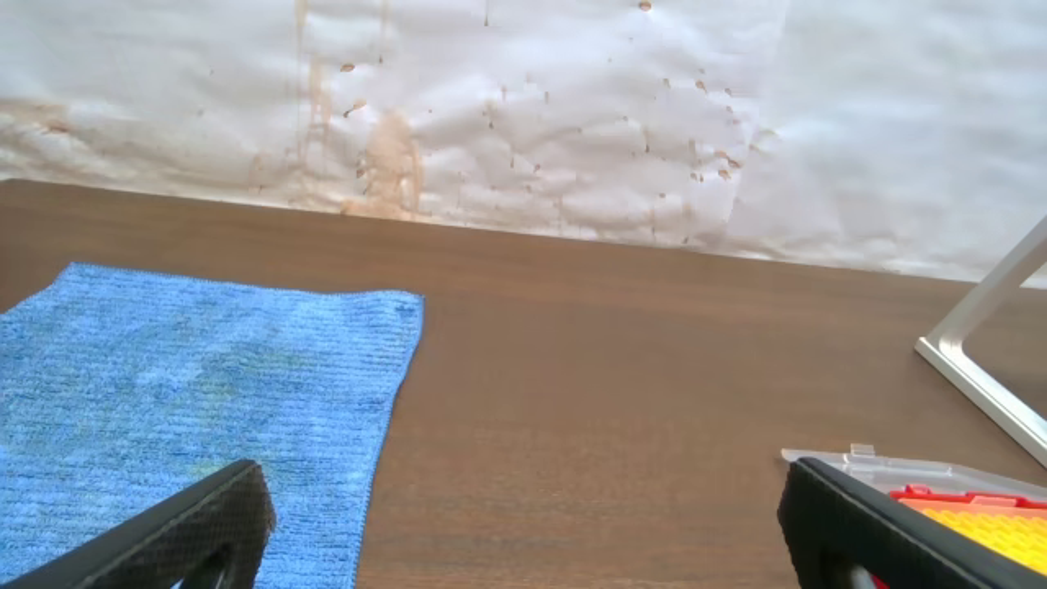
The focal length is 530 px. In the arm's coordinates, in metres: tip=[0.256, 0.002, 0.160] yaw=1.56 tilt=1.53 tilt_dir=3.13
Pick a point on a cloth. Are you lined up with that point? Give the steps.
Cloth: pixel (175, 375)
Where the gripper would land if lowered straight down: below the image
Error right in the image ≈ -0.215 m
Error up in the image ≈ 0.196 m
Image right, in the arm's axes = (cos(yaw), sin(yaw)) = (cos(1.56), sin(1.56)) = (0.011, 1.000)
Image up, in the arm's axes = (-sin(yaw), cos(yaw)) = (-1.000, 0.011)
Move = error right × image right + error up × image up = -0.215 × (0.011, 1.000) + 0.196 × (-1.000, 0.011) = (-0.198, -0.213) m
Goal = tip + move = (0.256, 0.002) + (-0.198, -0.213) = (0.058, -0.211) m
Distance to move = √((-0.198)² + (-0.213)²) = 0.291 m
Lined up (within 0.02 m)? 0.291 ≥ 0.02, so no
